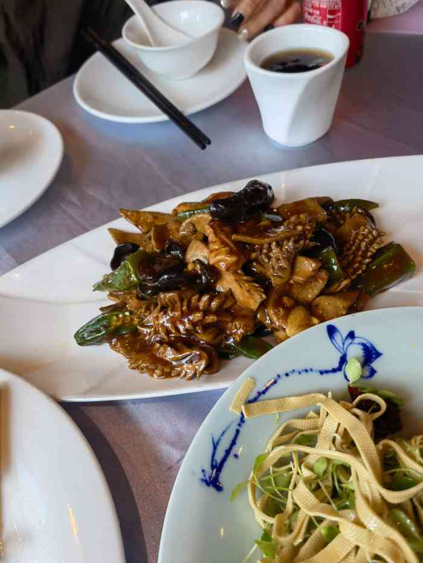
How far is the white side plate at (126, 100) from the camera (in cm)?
43.8
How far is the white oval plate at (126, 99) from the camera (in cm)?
43.8
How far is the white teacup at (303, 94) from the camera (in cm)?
35.6
